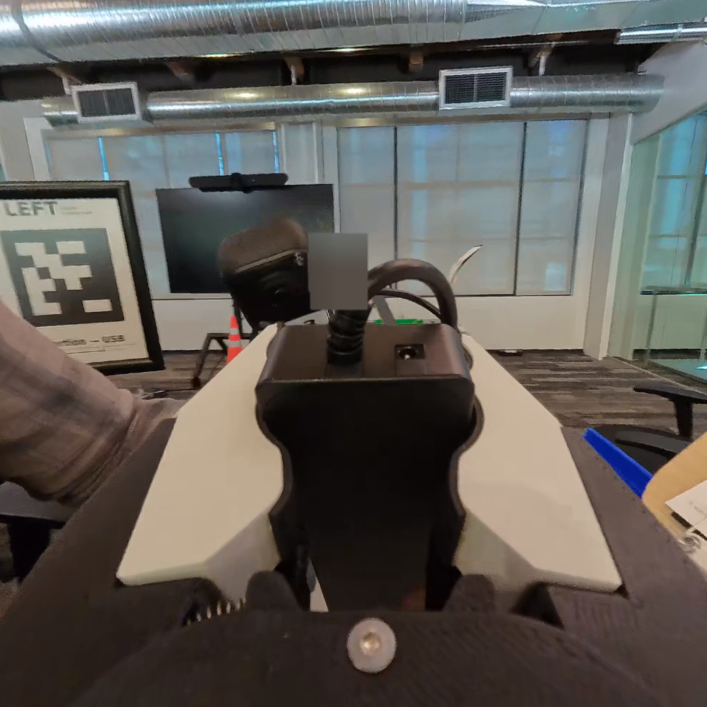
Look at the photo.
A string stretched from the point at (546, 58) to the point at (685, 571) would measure 5.3 meters.
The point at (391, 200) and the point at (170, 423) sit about 5.3 meters from each other.
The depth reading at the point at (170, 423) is 0.1 meters.
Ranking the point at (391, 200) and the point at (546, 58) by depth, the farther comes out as the point at (391, 200).
